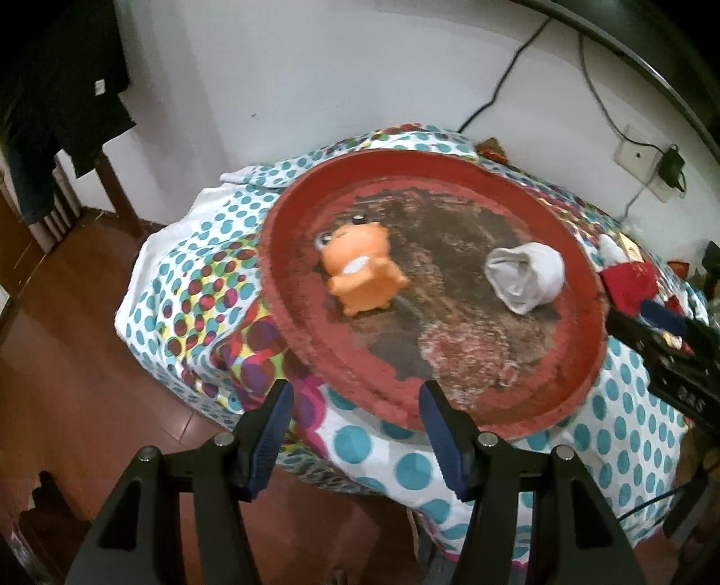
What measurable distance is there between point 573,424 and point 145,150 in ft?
4.13

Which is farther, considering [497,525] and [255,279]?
[255,279]

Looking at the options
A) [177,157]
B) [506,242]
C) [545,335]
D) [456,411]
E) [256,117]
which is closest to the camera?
[456,411]

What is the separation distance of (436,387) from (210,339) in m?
0.29

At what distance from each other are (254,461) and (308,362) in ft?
0.26

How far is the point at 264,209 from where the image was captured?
1.656 feet

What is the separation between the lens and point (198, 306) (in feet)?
1.07

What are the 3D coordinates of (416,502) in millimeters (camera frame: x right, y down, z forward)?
(39, 121, 141)

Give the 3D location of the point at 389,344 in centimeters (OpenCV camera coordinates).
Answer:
(2.5, 2.4, 19.6)

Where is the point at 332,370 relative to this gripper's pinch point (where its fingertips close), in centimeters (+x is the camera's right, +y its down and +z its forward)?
(-1.2, -0.3, 1.3)

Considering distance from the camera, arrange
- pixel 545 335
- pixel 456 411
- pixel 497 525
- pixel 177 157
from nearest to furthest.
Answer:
1. pixel 497 525
2. pixel 456 411
3. pixel 545 335
4. pixel 177 157

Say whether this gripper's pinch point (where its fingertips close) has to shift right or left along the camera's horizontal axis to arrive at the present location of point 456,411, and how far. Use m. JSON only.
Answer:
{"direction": "right", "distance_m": 0.036}

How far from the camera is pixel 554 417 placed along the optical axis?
0.13 meters

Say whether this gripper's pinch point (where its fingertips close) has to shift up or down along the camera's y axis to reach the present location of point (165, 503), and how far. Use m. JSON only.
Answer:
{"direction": "down", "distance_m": 0.019}

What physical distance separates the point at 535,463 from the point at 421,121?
523 mm

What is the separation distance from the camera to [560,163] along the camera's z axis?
34.2cm

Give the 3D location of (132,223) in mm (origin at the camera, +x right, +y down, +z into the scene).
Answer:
(-762, -297, 678)

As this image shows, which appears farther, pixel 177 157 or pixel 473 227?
pixel 177 157

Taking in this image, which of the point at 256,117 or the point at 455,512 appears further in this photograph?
the point at 256,117

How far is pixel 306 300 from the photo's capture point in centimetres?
21.2

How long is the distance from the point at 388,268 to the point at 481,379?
105mm

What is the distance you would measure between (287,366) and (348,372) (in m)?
0.04

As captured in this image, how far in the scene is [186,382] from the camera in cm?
32.5

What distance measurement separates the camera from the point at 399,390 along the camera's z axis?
0.580 ft

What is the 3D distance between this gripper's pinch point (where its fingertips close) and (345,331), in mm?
72

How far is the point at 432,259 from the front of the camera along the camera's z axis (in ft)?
0.80

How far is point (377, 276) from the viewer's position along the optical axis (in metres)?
0.17
